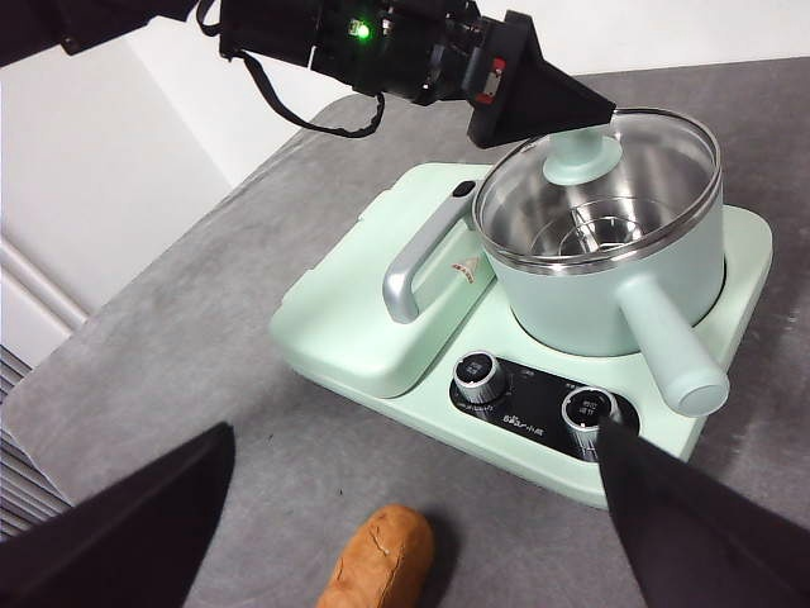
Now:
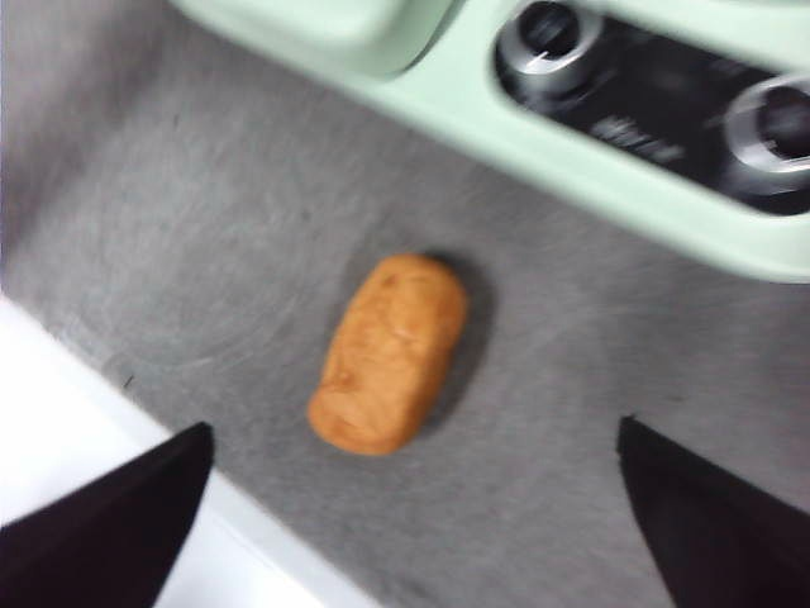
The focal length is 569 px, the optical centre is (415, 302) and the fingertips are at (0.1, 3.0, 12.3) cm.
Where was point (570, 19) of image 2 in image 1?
[487, 360]
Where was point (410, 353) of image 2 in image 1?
[388, 561]
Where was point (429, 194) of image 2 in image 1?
[422, 475]
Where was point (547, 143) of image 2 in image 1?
[478, 429]
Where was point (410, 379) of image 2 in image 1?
[385, 579]
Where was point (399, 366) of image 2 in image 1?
[379, 570]
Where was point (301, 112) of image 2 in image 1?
[349, 428]
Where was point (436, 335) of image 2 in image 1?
[406, 550]
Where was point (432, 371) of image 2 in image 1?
[402, 579]
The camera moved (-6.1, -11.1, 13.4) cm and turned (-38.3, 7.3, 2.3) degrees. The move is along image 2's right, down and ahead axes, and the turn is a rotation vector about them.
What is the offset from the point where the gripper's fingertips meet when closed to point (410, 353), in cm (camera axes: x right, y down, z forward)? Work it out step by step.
Same point in image 1: (388, 561)
Lens distortion: small
With the camera's turn undone = (388, 561) rotated by (38.3, -7.3, -2.3) degrees = (318, 165)
Shift in y = 165 − 353 = -188 px
Pixels from centre = 165 − 302 = -137 px
Depth = (focal length × move down − pixels from centre × move ahead) / shift = (569 × (-11.1) − (-137) × 13.4) / (-188) = (-6315.9 − (-1835.8)) / (-188) = -4480.1 / (-188) = 23.8 cm
Right of the camera = (x − centre x) × depth / focal length = (410 − 415) × 23.8 / 569 = -0.2 cm
Down from the camera = (y − centre y) × depth / focal length = (353 − 302) × 23.8 / 569 = 2.1 cm
From the fingertips = (right, down, depth) − fingertips = (-0.2, 2.1, 23.8) − (0.1, 3.0, 12.3) = (-0.3, -0.9, 11.5) cm
If I closed now, would that point be between the fingertips? no
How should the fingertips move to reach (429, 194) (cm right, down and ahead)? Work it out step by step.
Same point in image 1: (422, 475)
Lens distortion: small
With the camera's turn undone = (422, 475) rotated by (38.3, -7.3, -2.3) degrees = (345, 80)
Shift in y = 80 − 194 = -114 px
Pixels from centre = 80 − 302 = -222 px
Depth = (focal length × move down − pixels from centre × move ahead) / shift = (569 × (-11.1) − (-222) × 13.4) / (-114) = (-6315.9 − (-2974.8)) / (-114) = -3341.1 / (-114) = 29.3 cm
Right of the camera = (x − centre x) × depth / focal length = (429 − 415) × 29.3 / 569 = 0.7 cm
Down from the camera = (y − centre y) × depth / focal length = (194 − 302) × 29.3 / 569 = -5.6 cm
From the fingertips = (right, down, depth) − fingertips = (0.7, -5.6, 29.3) − (0.1, 3.0, 12.3) = (0.6, -8.6, 17.0) cm
If I closed now, would that point be between the fingertips? no
